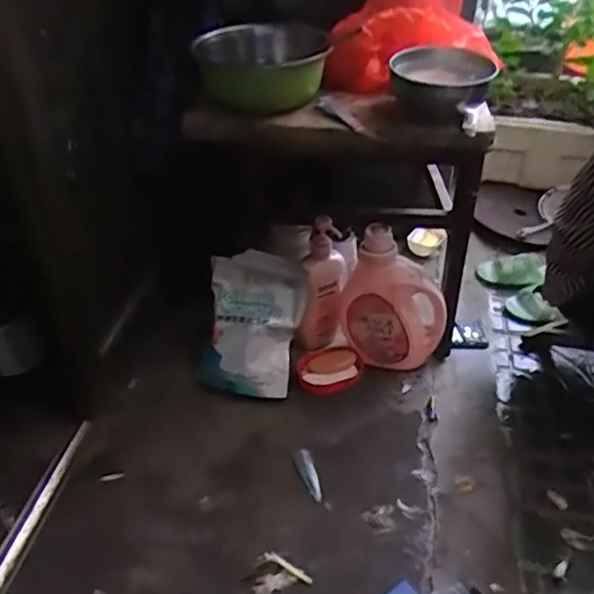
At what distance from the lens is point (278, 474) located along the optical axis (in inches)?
37.40

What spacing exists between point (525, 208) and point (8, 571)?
139.1 cm

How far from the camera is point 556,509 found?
939mm

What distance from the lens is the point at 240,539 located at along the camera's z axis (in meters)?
0.848

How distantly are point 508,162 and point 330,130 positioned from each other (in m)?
1.026

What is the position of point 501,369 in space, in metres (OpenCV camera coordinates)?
(0.395, 0.140, 1.199)

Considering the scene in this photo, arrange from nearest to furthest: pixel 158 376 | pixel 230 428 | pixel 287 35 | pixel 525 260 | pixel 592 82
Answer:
pixel 287 35 < pixel 230 428 < pixel 158 376 < pixel 525 260 < pixel 592 82

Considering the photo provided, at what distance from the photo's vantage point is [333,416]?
1037 millimetres

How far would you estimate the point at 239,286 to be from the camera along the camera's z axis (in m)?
1.046

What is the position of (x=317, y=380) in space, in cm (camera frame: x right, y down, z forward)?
(3.6, 14.5, 108.1)

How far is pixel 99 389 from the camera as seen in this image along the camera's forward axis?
110.7 cm

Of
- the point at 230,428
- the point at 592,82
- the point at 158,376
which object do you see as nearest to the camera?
the point at 230,428

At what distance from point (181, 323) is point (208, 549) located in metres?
0.405

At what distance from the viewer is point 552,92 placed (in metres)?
1.831

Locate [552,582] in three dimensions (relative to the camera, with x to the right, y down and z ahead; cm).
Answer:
(35.1, 39.2, 85.1)

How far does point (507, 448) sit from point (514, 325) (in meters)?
0.340

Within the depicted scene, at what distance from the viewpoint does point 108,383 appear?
1.103m

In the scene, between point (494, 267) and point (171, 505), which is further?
point (494, 267)

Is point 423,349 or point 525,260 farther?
point 525,260

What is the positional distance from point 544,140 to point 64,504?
4.732 ft

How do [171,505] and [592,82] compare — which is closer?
[171,505]

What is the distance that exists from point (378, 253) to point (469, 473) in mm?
370

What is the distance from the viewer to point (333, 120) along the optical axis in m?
0.867
